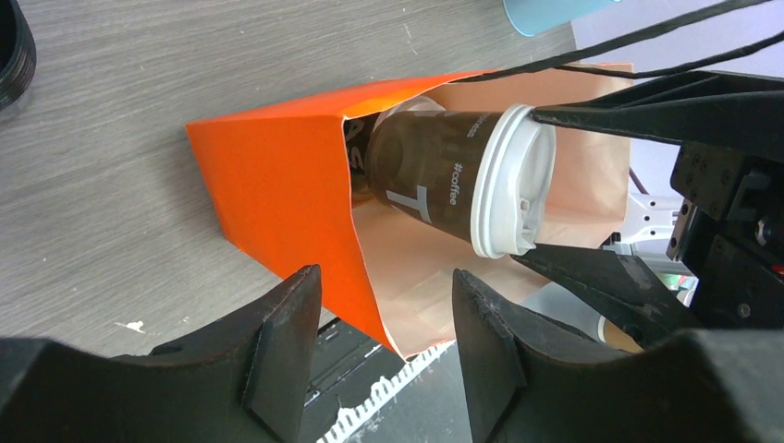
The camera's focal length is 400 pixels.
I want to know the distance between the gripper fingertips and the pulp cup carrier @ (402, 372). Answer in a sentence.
I don't see the pulp cup carrier anywhere in the frame.
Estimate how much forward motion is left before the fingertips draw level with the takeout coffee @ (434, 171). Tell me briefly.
Around 0.080m forward.
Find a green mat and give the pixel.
This image doesn't seem to have a green mat in it.
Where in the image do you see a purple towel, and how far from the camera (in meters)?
I can't see the purple towel here.
